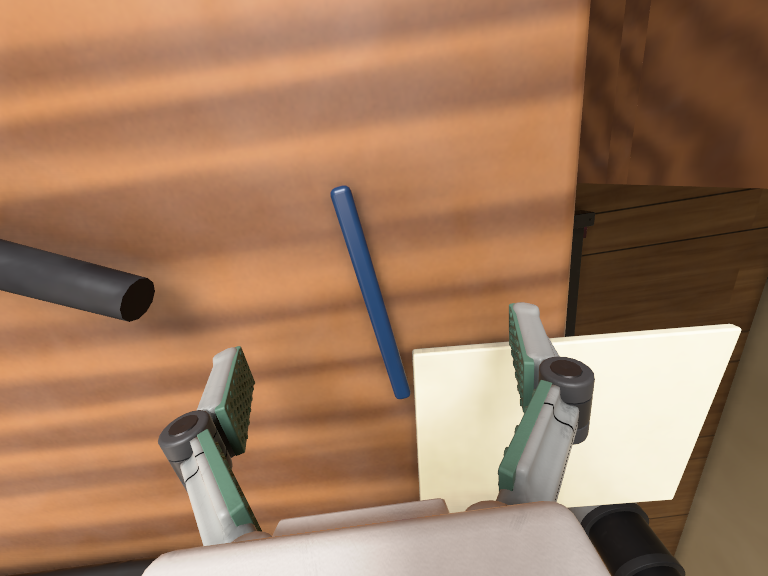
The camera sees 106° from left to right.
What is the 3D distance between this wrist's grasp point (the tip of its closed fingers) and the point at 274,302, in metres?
0.077

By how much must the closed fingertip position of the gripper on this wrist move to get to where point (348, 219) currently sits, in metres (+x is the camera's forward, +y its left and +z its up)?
(0.007, 0.016, 0.068)

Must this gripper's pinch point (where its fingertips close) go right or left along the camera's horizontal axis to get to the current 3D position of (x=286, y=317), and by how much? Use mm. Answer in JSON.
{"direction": "left", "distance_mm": 60}

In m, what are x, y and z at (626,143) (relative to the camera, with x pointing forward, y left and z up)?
(0.251, -0.209, 0.125)

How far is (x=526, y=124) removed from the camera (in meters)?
0.154

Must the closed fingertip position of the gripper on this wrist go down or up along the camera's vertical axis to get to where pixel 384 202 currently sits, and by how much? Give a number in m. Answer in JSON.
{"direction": "up", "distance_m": 0.079}

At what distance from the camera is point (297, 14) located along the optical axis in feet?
0.446

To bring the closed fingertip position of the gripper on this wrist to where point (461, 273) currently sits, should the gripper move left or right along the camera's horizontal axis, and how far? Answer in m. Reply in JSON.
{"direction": "right", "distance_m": 0.053}

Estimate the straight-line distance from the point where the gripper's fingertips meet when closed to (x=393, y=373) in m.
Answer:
0.053

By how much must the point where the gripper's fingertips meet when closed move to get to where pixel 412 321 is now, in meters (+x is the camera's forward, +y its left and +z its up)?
(0.039, -0.023, 0.008)

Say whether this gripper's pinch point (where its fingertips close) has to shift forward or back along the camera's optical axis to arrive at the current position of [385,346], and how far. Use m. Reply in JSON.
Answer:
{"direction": "forward", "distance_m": 0.036}

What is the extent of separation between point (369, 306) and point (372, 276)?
2.0 cm

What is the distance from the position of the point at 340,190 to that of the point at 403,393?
14.1cm

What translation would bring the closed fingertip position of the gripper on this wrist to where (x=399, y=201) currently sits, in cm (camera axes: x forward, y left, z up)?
(1.1, -1.3, 7.9)

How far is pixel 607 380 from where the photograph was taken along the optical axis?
206 mm

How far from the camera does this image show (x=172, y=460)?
97 mm

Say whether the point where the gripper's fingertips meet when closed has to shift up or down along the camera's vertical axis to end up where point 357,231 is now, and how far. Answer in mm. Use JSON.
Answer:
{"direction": "up", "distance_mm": 62}

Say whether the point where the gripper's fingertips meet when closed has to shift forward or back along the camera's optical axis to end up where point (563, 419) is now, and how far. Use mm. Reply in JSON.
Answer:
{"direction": "back", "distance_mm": 68}

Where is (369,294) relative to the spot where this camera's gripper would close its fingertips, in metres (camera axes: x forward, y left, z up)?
(0.023, 0.005, 0.026)
